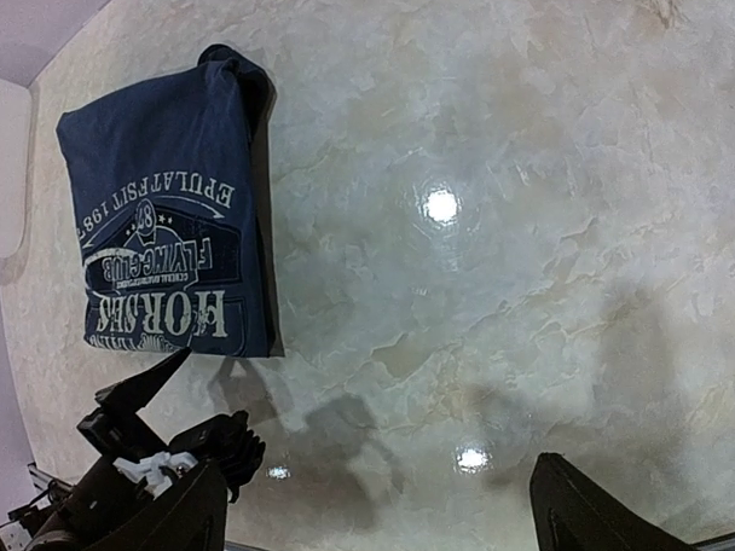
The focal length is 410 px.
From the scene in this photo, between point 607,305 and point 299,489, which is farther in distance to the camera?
point 299,489

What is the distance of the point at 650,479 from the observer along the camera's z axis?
219 mm

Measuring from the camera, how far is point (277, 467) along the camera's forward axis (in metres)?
0.330

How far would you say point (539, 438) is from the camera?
25.0cm

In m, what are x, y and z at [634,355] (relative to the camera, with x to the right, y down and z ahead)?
(0.172, 0.052, 0.225)

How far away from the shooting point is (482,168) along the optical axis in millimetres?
257

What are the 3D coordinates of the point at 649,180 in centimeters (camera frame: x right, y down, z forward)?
(18.0, -6.1, 21.6)

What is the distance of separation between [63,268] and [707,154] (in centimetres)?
68.6

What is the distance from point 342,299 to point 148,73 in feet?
1.113

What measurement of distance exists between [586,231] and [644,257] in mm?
43

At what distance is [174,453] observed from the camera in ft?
0.600

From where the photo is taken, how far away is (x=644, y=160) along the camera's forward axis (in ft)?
0.710

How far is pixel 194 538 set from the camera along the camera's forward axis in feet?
0.253

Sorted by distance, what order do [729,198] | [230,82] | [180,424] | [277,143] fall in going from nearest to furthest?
[729,198] → [230,82] → [277,143] → [180,424]

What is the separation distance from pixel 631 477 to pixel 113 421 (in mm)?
351

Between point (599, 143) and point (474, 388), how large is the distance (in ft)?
0.600

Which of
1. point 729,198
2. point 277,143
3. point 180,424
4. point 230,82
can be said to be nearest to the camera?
point 729,198

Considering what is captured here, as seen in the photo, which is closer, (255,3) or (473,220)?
(473,220)

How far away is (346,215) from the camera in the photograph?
295 millimetres

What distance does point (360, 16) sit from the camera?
28.2 centimetres

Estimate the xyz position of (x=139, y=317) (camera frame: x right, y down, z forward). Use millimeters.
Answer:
(-216, 40, 350)

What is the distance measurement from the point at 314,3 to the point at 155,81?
0.524 ft

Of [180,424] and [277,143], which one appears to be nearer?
[277,143]
